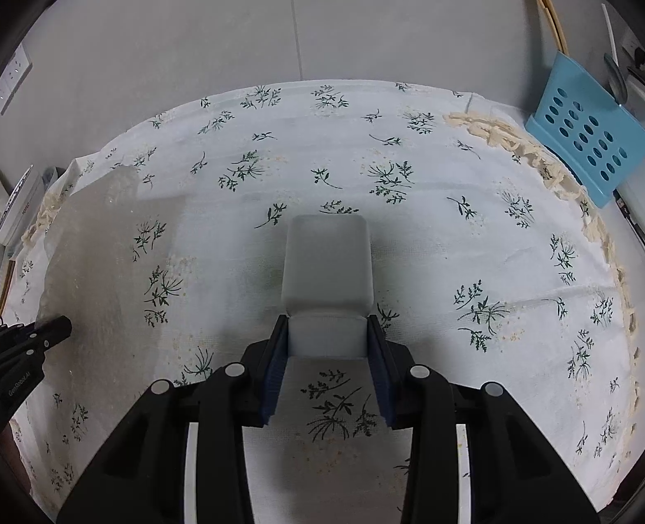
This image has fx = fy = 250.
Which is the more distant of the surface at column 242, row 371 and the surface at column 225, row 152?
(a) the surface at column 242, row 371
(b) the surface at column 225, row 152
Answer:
(b) the surface at column 225, row 152
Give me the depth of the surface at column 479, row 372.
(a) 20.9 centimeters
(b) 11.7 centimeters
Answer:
(b) 11.7 centimeters
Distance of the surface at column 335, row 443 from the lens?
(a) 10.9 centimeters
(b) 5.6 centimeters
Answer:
(a) 10.9 centimeters
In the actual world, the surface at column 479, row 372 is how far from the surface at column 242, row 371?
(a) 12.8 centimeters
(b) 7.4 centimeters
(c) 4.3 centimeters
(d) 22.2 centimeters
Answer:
(a) 12.8 centimeters
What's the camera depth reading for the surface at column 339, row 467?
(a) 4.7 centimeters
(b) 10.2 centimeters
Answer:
(b) 10.2 centimeters
